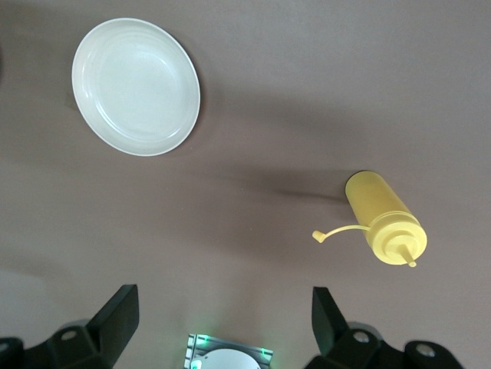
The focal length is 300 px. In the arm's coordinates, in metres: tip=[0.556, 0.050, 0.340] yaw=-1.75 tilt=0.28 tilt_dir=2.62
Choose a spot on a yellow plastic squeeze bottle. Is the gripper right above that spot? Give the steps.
Yellow plastic squeeze bottle: at (394, 234)
Going straight down, the gripper lands at: (258, 143)
Offset right in the picture ~ 0.165 m
Offset up in the picture ~ -0.063 m
Picture right, in the arm's axes = (cos(yaw), sin(yaw)) = (cos(-1.75), sin(-1.75)) = (-0.178, -0.984)
Picture up, in the arm's axes = (-sin(yaw), cos(yaw)) = (0.984, -0.178)
Move = offset right * picture right + offset up * picture up = 0.165 * (-0.178, -0.984) + (-0.063) * (0.984, -0.178) = (-0.091, -0.151) m
New position = tip + move = (0.556, 0.050) + (-0.091, -0.151) = (0.465, -0.101) m
Length of the move = sqrt((-0.091)**2 + (-0.151)**2) = 0.176 m
Lined up (within 0.02 m)? 0.176 >= 0.02, so no
